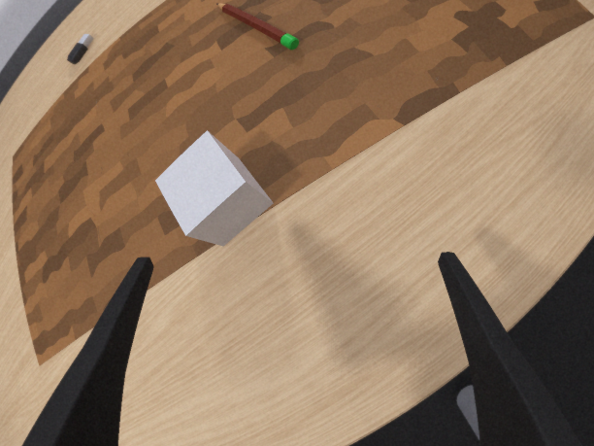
> Going by depth from the camera, is the pencil @ (261, 26) the nearer one relative to the cube @ (212, 191)? Answer yes or no.
No
> How far is the plug @ (80, 49) from where the picture was taken?
293 millimetres
> How much further from the lens than point (357, 342) is point (544, 319)?
607 millimetres
> I need to know which is nearer the camera, point (341, 92) or point (230, 48).
Point (341, 92)
